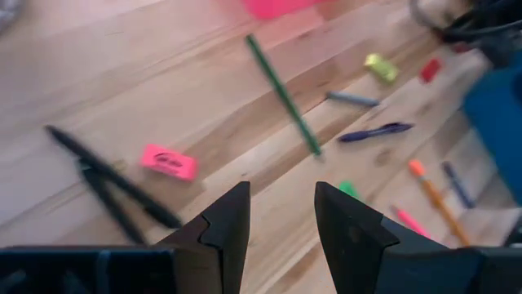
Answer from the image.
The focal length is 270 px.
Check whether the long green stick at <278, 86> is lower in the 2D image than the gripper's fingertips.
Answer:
No.
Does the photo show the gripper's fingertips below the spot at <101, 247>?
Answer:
No.
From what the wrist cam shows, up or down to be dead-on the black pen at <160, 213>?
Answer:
Shift down, then it points at the black pen at <160, 213>.
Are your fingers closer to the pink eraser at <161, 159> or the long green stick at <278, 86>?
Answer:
The pink eraser sits closer.
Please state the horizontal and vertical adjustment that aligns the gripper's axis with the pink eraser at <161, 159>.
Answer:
In the gripper's frame, pointing the fingers straight at the pink eraser at <161, 159> calls for a shift of 10.5 cm left and 3.8 cm down.
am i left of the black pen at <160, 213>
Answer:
no
